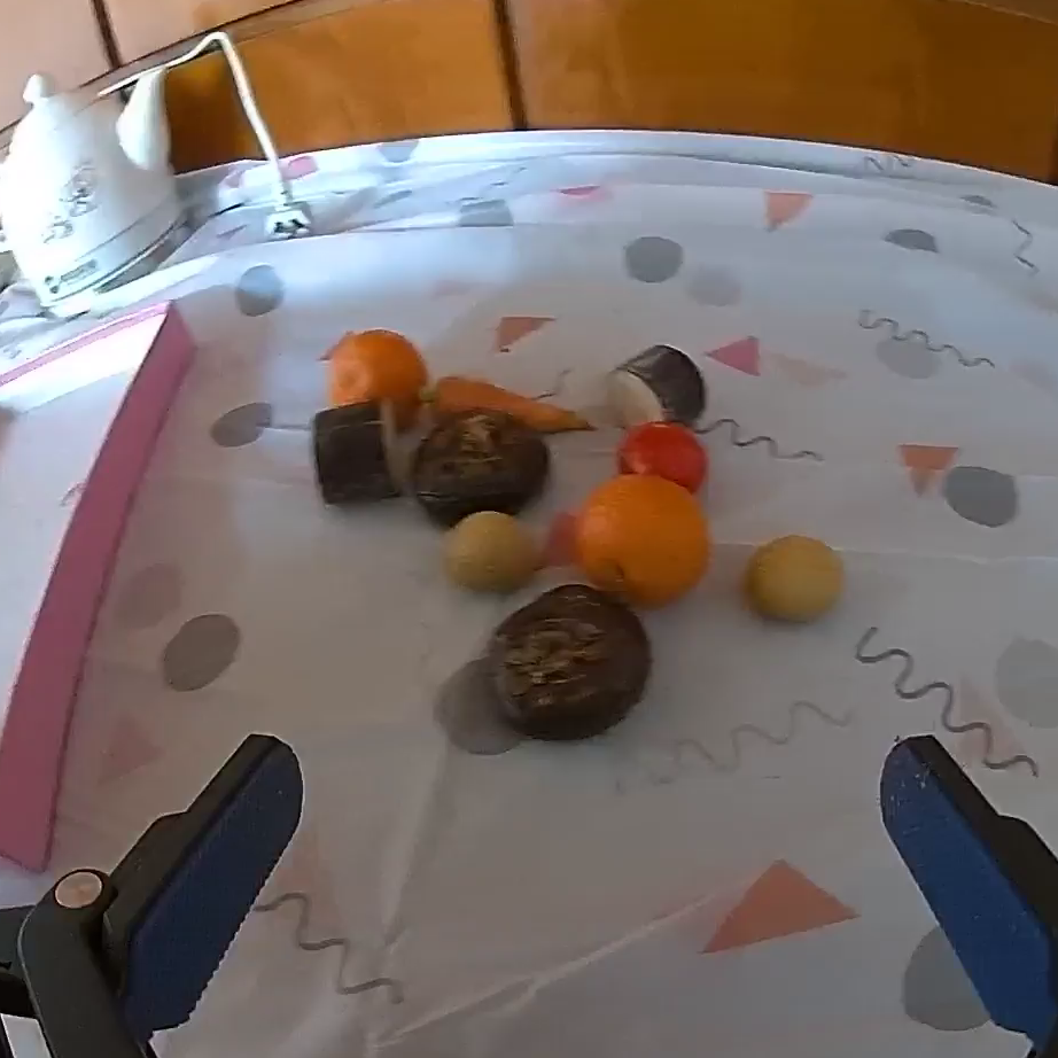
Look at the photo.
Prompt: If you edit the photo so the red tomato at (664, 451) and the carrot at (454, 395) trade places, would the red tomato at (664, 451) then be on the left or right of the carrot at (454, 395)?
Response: left

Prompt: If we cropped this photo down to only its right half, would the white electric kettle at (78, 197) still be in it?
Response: no

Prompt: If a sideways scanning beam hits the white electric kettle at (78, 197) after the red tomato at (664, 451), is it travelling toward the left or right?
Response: left

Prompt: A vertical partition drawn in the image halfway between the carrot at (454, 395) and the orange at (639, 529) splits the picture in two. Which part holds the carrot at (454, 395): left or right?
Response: left

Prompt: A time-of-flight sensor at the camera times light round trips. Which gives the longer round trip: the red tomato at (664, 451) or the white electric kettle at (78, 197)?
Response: the white electric kettle

